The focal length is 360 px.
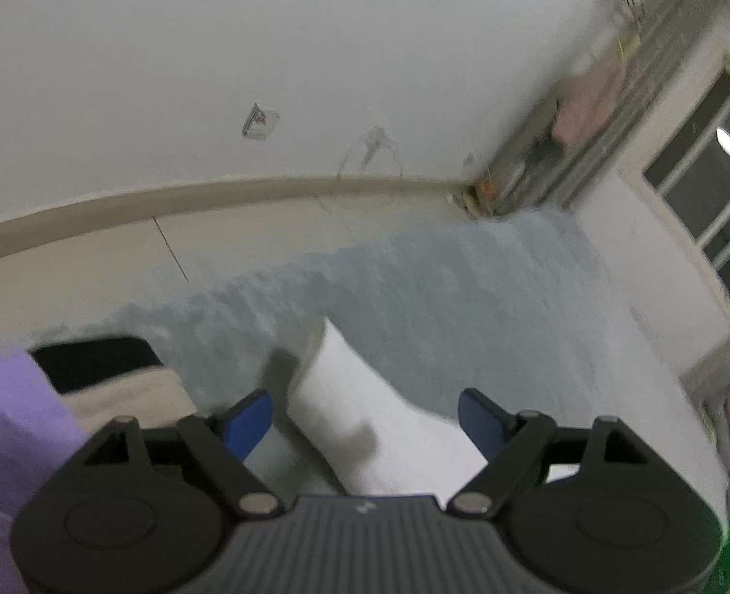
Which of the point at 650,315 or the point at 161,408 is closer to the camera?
the point at 161,408

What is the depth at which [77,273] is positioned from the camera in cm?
61.9

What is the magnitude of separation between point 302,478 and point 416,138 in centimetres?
147.9

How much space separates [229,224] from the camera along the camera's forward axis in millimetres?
981

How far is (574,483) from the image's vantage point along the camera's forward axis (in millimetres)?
59

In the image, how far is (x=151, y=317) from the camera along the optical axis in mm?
181

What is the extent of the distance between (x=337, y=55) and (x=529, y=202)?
5.598 ft

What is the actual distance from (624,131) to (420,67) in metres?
1.548

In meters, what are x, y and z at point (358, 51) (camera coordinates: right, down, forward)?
(-0.019, -0.690, 0.852)

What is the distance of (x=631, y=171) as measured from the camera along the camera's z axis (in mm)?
1821

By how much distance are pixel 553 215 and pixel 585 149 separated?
3.840ft

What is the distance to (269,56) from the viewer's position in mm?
697

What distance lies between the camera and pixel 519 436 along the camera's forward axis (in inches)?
3.14

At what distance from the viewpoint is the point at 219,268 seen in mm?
869

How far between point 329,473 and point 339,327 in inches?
4.00

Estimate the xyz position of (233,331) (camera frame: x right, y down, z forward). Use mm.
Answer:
(-77, 20, 203)

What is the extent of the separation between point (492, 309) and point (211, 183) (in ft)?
2.687

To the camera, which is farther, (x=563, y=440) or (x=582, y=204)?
(x=582, y=204)

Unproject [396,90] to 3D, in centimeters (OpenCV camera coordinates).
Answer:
(10.4, -70.1, 109.2)

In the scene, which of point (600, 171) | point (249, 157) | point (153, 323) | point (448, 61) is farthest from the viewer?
point (600, 171)

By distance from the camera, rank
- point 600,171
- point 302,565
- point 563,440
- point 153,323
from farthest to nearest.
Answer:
point 600,171 > point 153,323 > point 563,440 > point 302,565

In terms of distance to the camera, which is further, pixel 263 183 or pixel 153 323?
pixel 263 183

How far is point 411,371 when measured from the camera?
0.265 metres
